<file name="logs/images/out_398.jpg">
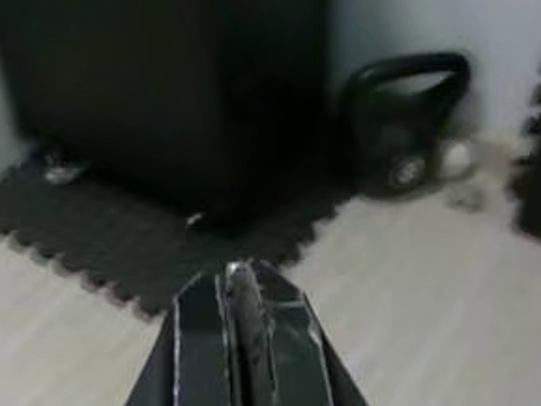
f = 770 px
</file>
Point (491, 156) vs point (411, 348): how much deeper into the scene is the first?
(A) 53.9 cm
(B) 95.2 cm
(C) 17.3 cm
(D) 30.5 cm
C
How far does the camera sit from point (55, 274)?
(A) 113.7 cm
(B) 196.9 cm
A
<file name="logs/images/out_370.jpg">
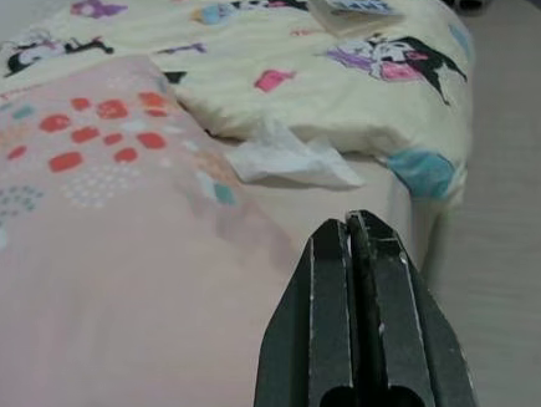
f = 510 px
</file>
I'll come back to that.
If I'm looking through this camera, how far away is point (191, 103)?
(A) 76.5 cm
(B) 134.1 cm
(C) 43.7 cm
A
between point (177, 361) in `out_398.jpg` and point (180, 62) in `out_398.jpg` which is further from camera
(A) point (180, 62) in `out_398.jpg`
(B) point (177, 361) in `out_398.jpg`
A
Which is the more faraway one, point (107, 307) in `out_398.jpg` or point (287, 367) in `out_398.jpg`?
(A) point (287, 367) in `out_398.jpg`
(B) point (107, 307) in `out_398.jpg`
B
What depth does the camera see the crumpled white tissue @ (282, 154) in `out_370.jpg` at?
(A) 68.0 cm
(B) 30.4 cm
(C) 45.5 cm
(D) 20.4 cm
A
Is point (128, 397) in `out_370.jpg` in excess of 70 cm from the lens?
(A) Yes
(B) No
B
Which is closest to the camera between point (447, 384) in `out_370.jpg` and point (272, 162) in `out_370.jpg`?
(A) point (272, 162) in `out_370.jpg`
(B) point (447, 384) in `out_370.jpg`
B
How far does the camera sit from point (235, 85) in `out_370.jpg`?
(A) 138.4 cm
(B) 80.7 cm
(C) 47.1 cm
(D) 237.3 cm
B
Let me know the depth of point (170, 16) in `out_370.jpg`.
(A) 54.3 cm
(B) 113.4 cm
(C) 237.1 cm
B
